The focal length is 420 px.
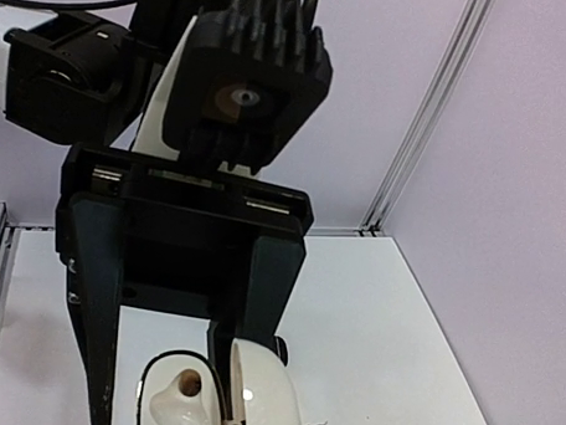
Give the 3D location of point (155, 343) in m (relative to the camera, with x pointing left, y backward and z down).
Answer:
(0.171, -0.535, 0.176)

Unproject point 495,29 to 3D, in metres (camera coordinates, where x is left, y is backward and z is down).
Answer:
(-0.343, -0.580, -0.295)

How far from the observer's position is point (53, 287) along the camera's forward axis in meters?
0.547

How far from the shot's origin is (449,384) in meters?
0.604

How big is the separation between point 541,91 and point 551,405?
1.441 ft

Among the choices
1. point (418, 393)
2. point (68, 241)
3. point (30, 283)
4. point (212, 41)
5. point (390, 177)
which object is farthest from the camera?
point (390, 177)

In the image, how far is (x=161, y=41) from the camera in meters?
0.195

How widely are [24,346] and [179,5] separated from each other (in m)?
0.488

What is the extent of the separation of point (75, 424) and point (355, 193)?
65.0 cm

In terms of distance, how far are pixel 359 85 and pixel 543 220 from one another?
0.359 meters

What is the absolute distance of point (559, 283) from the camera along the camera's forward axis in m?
0.481

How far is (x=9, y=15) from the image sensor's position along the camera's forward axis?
0.203m

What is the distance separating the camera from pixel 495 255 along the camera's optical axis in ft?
1.951

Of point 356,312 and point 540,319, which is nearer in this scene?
point 540,319

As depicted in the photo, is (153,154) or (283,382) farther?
(153,154)

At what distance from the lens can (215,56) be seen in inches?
3.49

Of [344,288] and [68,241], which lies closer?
[68,241]

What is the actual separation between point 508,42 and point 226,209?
2.007 ft

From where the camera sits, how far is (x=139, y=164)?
0.491ft

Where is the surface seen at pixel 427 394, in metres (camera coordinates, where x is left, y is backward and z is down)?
(-0.223, -0.582, 0.276)

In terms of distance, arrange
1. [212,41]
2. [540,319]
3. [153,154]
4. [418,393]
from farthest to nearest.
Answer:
1. [418,393]
2. [540,319]
3. [153,154]
4. [212,41]

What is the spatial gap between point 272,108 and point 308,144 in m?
0.637

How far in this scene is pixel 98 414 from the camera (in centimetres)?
10.4
